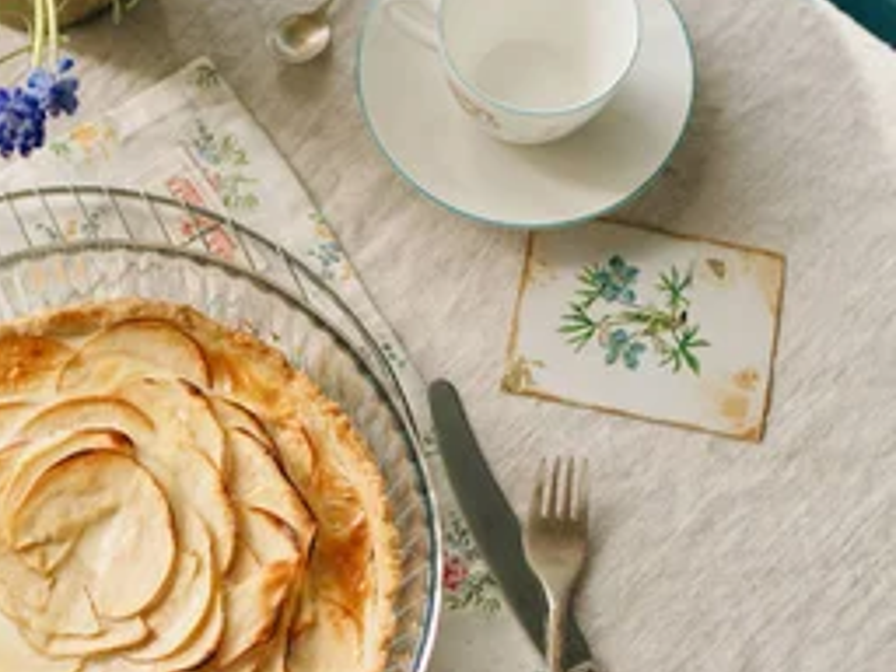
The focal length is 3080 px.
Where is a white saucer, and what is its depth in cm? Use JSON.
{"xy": [516, 166], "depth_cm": 131.0}
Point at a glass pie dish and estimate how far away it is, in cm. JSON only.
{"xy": [1, 288], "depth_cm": 130.7}
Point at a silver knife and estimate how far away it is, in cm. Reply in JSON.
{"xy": [579, 659], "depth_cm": 124.6}
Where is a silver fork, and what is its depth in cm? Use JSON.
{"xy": [558, 582], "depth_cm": 125.5}
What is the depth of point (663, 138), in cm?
130.7
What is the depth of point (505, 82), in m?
1.321
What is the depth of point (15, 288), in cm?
130.8
